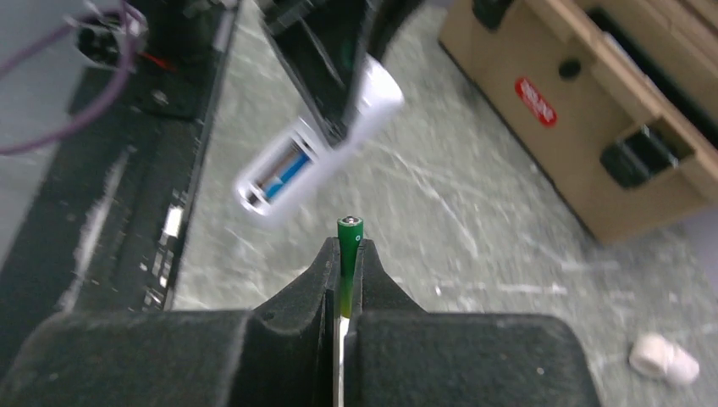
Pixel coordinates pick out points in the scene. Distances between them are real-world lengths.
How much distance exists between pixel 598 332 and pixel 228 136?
484 mm

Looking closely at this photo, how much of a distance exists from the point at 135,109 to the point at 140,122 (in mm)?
16

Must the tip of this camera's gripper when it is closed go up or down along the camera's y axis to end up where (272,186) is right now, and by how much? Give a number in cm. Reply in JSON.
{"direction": "up", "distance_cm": 2.9}

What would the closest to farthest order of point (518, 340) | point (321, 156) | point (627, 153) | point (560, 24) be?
point (518, 340) → point (321, 156) → point (627, 153) → point (560, 24)

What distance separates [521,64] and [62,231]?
1.770ft

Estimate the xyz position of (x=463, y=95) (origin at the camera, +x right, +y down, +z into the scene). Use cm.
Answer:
(14.9, -16.2, 55.9)

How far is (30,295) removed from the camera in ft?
0.917

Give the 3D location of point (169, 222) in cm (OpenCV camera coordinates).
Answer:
(-18.3, 1.9, 34.1)

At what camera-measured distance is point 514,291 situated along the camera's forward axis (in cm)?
42.2

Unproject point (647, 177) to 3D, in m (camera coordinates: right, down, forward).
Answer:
(0.267, -0.023, 0.344)

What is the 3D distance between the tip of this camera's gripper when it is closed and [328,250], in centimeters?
2.2

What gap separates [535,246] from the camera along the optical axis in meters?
0.464

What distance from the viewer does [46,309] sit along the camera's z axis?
0.276 m

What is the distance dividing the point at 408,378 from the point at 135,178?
39.0 centimetres

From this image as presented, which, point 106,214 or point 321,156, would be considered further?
point 106,214

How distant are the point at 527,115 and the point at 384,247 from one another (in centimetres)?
28.9

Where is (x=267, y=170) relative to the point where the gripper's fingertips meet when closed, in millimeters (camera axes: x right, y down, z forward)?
(-63, -41, 109)

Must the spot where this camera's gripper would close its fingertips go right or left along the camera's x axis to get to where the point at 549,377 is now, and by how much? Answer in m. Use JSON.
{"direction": "right", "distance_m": 0.021}

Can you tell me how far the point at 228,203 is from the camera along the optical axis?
367mm

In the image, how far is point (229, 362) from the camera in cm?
3.2

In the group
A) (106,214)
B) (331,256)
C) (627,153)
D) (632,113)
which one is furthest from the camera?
(632,113)

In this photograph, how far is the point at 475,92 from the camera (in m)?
0.570

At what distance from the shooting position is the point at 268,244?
0.361 m

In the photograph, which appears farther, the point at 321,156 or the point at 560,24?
the point at 560,24

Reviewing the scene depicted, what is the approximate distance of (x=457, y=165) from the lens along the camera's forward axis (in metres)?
0.487

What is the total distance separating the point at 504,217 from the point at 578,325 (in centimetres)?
15.0

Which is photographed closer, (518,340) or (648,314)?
(518,340)
